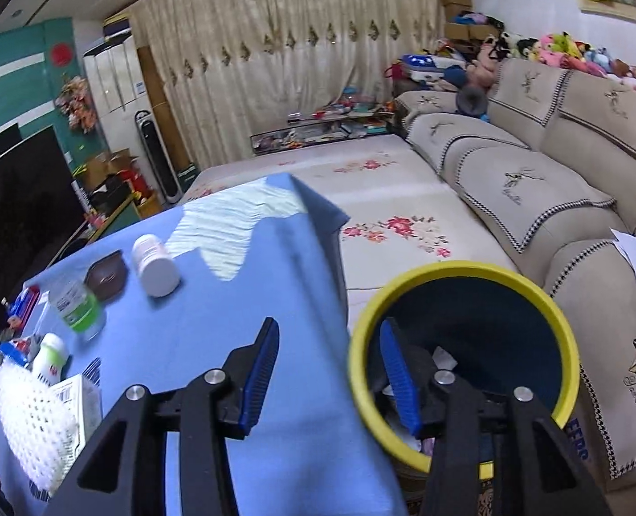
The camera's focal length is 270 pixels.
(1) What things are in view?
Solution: There is a sofa, a bin, a blue cloth, bottles, curtains, stuffed toys, a dark screen and two black grippers.
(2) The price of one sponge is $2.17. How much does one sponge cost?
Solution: $2.17
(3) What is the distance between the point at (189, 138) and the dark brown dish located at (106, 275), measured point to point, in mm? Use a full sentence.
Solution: The point at (189, 138) and the dark brown dish located at (106, 275) are 2784 mm apart.
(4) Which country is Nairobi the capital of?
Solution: Kenya
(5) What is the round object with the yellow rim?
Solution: It is an open bin with a dark inside.
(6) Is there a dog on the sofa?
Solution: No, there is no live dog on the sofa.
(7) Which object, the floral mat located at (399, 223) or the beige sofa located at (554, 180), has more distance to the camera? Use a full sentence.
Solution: Of the two, the floral mat located at (399, 223) and the beige sofa located at (554, 180), the farther is the floral mat.
